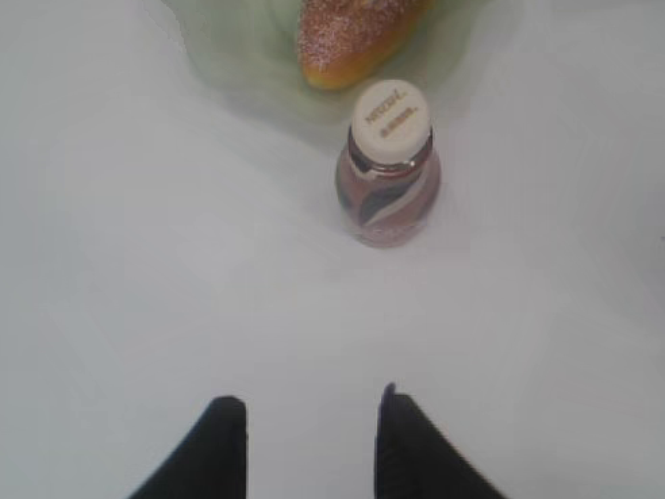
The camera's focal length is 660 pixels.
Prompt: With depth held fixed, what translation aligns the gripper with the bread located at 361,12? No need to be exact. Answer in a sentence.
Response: Pointing the fingers straight at the bread located at 361,12 calls for a shift of 3 cm to the right and 7 cm up.

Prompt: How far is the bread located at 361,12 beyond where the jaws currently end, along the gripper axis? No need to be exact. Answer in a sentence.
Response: Looking down the gripper's axis, the fingertips are behind the bread located at 361,12 by 31 cm.

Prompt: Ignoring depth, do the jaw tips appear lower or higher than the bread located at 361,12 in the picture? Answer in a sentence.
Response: The jaw tips are lower in the picture.

